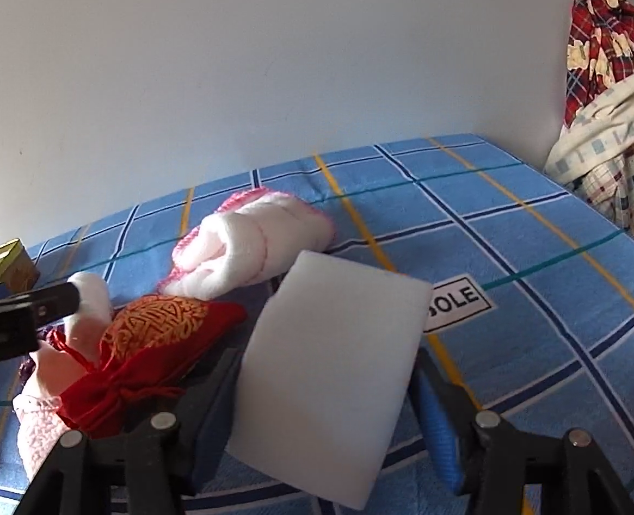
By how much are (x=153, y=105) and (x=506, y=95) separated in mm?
493

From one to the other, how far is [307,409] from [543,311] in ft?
0.53

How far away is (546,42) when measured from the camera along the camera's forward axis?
0.36 metres

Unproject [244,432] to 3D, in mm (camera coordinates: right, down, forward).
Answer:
(-23, 55, 93)

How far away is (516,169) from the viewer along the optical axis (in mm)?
325

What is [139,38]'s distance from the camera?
0.27 metres

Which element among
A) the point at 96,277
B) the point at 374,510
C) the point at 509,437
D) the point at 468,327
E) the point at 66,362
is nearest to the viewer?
the point at 509,437

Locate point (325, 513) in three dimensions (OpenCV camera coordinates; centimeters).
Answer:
(0.3, 10.3, 10.5)

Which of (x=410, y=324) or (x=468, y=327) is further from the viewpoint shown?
(x=468, y=327)

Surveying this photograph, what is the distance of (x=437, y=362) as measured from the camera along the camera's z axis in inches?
6.19

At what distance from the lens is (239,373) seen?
4.04 inches

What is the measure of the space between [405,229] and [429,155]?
0.17 metres

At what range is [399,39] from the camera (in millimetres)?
341

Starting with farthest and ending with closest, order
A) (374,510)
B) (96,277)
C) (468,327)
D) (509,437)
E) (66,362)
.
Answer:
(96,277)
(468,327)
(66,362)
(374,510)
(509,437)

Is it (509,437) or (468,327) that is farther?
(468,327)

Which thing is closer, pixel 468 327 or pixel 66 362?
pixel 66 362

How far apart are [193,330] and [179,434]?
3.83 inches

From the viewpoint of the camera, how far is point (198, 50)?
0.993ft

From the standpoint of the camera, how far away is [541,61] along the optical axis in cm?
38.0

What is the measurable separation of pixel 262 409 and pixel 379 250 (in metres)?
0.17

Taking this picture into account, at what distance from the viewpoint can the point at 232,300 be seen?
21.4 cm

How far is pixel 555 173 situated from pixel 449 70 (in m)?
0.27

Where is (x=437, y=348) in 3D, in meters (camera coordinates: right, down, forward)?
(0.064, 0.048, 0.165)
